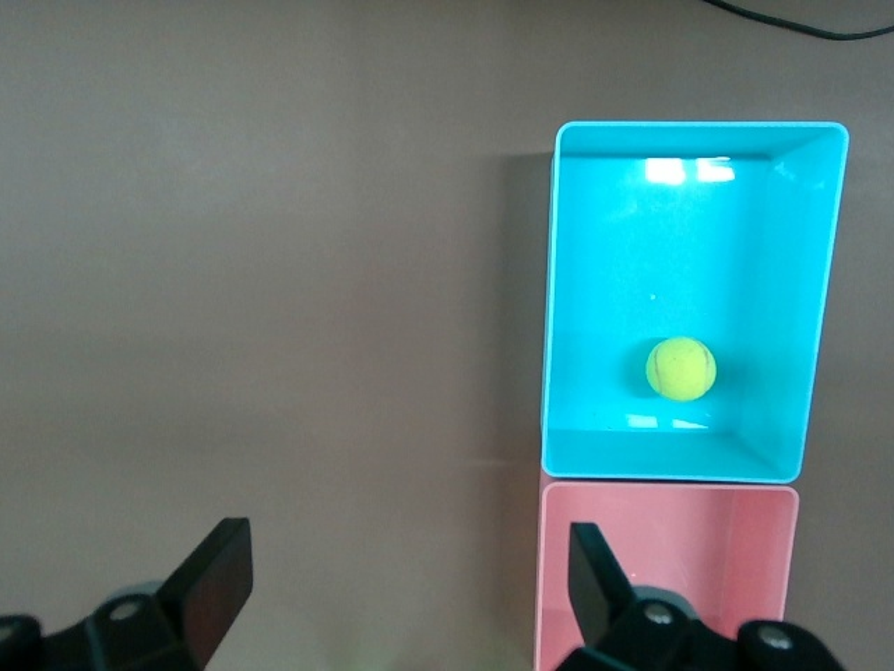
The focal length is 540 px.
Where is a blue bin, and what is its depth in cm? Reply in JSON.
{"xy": [693, 229], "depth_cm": 55.7}
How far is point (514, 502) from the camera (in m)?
0.624
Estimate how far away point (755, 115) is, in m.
0.529
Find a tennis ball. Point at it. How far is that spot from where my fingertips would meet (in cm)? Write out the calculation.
Where the fingertips would meet: at (414, 534), depth ≈ 16.4 cm
Tennis ball: at (680, 369), depth ≈ 52.6 cm
Forward = object depth - fingertip depth = 52.6 - 16.4 = 36.2 cm
Right of the fingertips ≈ 23.6 cm
Down from the fingertips ≈ -2.9 cm
Distance = sqrt(forward^2 + right^2 + down^2) = sqrt(36.2^2 + 23.6^2 + (-2.9)^2) = 43.3 cm
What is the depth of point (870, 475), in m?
0.595
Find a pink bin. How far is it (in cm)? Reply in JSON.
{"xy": [713, 544], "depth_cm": 62.0}
